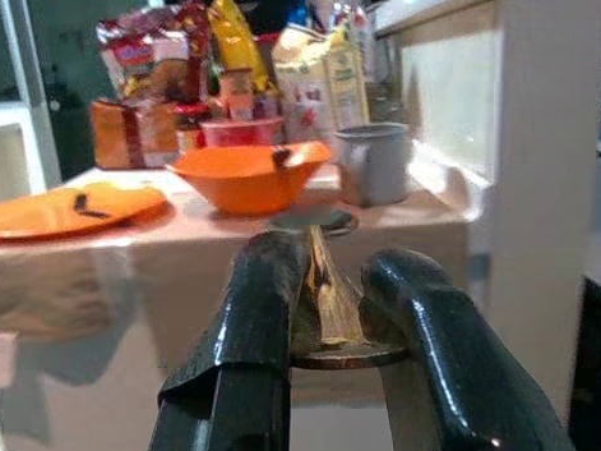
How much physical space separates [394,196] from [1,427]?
536 millimetres

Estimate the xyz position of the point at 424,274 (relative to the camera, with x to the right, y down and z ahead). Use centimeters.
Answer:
(2.0, 0.8, 8.4)

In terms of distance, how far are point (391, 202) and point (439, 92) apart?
0.17 m

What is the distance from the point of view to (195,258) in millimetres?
509

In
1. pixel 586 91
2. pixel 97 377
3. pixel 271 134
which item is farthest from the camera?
pixel 271 134

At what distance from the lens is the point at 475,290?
528 mm

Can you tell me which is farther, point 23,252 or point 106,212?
point 106,212

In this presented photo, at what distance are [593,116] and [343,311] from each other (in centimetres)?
44.9

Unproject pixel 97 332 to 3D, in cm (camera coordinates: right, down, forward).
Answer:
(-21.2, 11.2, 54.0)

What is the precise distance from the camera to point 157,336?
54.3 cm

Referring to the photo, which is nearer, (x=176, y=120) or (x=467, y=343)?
(x=467, y=343)

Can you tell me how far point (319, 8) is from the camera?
101.5 centimetres

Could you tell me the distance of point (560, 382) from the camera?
56.1 centimetres

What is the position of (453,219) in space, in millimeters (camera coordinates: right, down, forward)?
(147, -6, 501)

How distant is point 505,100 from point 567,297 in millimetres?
214

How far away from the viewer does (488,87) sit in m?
0.48

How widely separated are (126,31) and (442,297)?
0.92 m

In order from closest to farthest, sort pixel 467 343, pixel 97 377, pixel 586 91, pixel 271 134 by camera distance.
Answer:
pixel 467 343
pixel 586 91
pixel 97 377
pixel 271 134

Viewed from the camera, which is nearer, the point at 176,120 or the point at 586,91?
the point at 586,91

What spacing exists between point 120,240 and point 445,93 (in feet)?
1.32

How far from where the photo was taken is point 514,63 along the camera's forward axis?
0.44 metres

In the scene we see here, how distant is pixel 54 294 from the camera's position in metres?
0.51

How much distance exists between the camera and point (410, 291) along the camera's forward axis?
0.08 m
